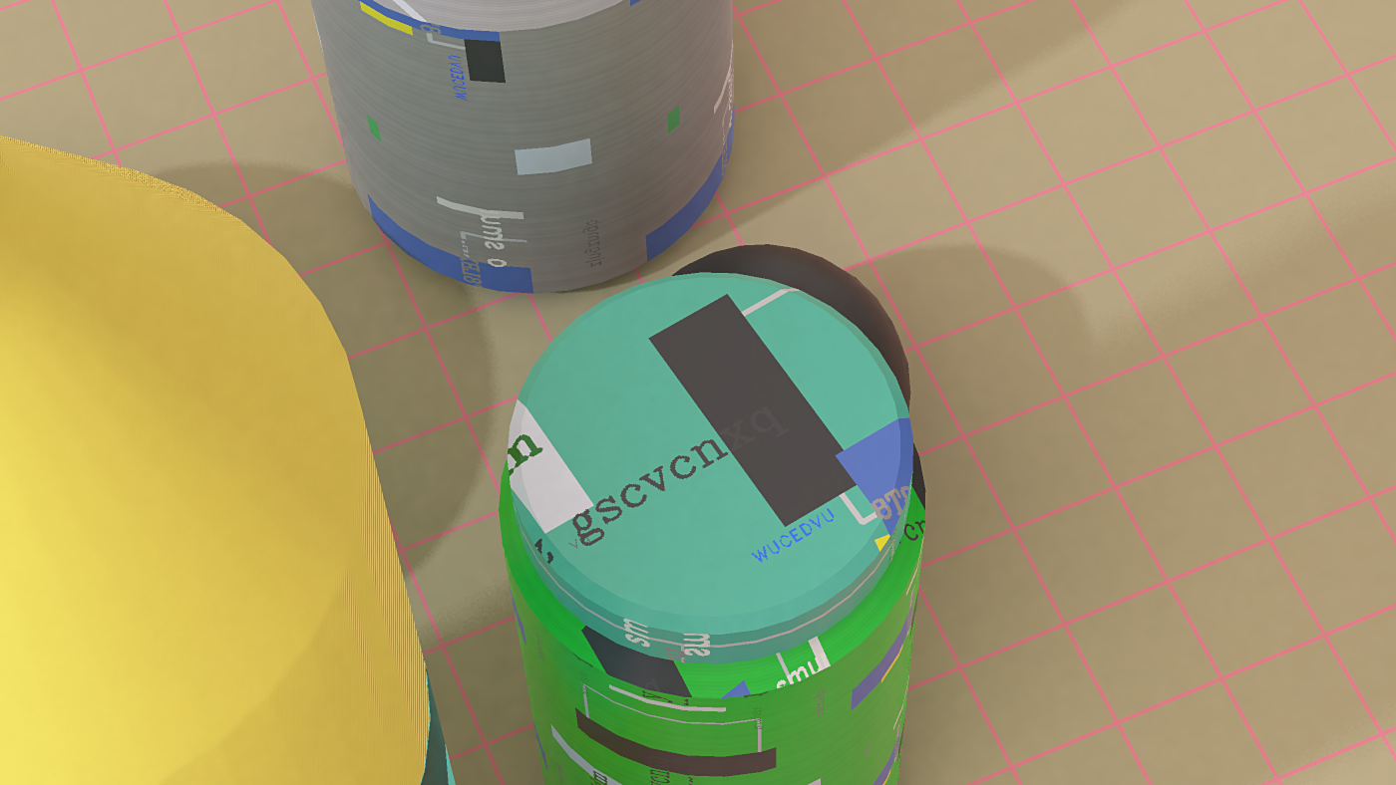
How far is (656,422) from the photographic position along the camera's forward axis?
1.542 ft

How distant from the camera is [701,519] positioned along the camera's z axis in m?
0.46

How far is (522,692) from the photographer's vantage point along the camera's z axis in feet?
1.96

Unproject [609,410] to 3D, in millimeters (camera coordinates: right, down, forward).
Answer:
(-13, 3, 471)

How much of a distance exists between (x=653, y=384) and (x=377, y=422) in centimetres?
16.2

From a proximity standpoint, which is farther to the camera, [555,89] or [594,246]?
[594,246]

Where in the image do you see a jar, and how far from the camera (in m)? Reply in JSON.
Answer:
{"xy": [714, 541], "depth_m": 0.461}

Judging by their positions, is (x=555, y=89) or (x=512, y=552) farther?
(x=555, y=89)

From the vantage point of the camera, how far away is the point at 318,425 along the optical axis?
0.35 m

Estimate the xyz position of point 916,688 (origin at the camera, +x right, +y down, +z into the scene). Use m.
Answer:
(0.042, 0.057, 0.595)

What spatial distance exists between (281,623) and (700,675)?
134 millimetres

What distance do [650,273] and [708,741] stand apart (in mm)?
173

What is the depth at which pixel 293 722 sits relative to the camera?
14.09 inches

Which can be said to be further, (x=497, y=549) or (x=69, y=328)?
(x=497, y=549)

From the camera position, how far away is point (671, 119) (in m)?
0.60

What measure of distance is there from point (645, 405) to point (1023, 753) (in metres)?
0.15

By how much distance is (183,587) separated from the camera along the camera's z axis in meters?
0.33

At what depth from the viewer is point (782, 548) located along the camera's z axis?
1.508 feet
